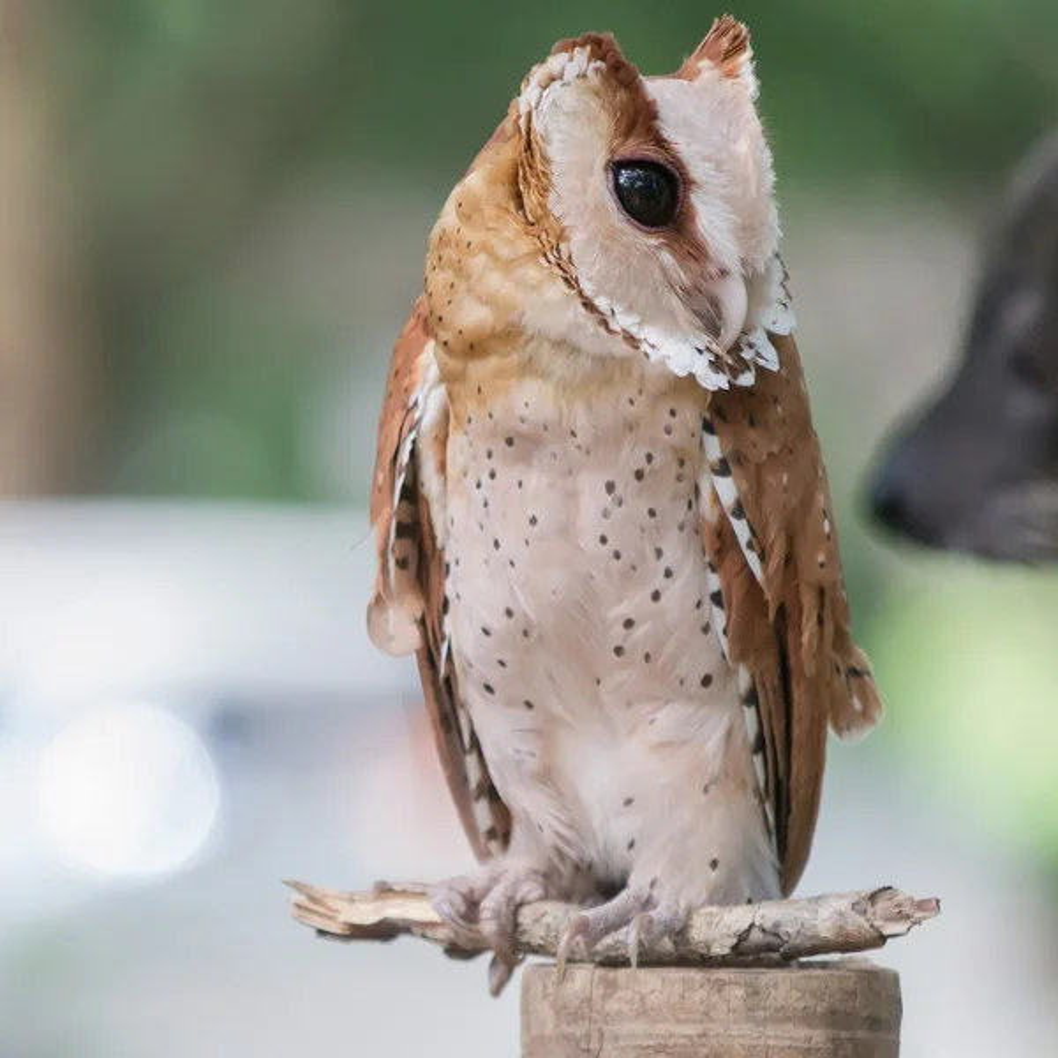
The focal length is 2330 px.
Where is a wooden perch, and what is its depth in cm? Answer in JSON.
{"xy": [690, 946], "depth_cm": 61.1}
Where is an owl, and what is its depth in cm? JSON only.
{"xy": [614, 512], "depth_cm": 61.4}
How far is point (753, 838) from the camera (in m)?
0.646
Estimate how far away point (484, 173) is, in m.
0.606
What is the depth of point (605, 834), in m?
0.652
